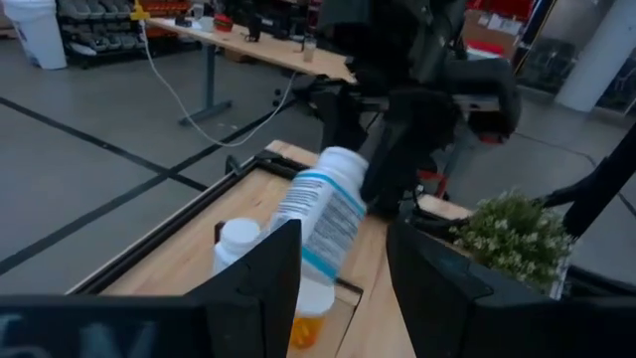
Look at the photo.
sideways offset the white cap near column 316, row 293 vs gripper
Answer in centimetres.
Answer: left: 1.4 centimetres
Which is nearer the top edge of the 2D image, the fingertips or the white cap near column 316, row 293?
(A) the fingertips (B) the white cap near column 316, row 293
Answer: A
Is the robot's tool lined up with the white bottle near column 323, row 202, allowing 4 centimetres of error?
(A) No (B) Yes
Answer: B
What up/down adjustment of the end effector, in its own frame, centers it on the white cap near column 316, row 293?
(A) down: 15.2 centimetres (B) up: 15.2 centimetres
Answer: A
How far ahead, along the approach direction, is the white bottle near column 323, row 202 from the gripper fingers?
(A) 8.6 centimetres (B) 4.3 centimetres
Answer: A
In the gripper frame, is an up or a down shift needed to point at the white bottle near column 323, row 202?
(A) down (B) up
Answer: A
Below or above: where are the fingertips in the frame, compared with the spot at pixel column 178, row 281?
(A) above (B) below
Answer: A
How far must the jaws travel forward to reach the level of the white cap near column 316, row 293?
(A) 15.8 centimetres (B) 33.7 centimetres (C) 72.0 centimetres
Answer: A
